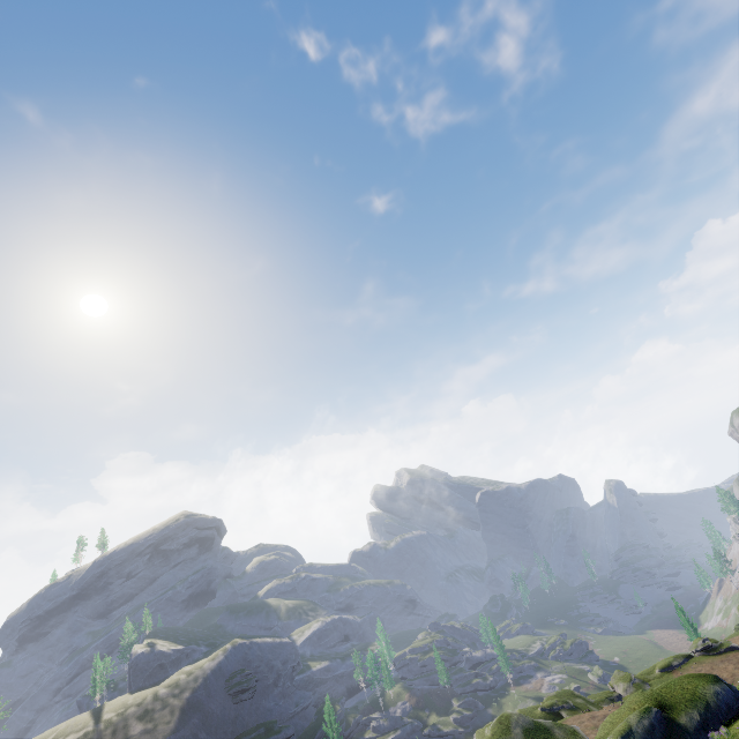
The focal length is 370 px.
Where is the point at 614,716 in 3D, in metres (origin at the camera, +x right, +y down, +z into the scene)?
(18.54, 26.22, 27.92)

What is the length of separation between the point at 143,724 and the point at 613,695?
8567cm

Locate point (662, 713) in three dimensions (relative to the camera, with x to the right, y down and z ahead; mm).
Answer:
(20795, 24404, 26250)

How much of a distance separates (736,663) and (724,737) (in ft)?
129

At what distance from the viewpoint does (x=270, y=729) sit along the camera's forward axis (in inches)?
3059

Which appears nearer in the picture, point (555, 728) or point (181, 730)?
point (555, 728)

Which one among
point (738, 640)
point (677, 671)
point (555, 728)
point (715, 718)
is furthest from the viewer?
point (738, 640)

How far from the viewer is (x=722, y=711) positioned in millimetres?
25156

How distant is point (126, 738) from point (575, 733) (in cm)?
8608

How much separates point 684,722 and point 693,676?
3.71 m

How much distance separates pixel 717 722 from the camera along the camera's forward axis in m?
24.9

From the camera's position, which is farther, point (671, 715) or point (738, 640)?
point (738, 640)

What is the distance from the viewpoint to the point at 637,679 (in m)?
51.4

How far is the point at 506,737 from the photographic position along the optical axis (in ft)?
99.9

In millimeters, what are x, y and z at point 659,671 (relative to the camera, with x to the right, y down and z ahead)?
(41090, 42724, 52281)

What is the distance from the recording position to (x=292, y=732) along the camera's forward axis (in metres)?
78.1

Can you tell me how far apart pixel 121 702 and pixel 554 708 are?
87.4 meters

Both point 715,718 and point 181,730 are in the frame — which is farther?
point 181,730

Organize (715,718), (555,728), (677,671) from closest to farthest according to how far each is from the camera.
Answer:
(715,718) → (555,728) → (677,671)

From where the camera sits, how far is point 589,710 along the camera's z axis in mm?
45906

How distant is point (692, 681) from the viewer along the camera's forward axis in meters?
27.0

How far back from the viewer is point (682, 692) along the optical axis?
2678cm

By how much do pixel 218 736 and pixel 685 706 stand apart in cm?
9039
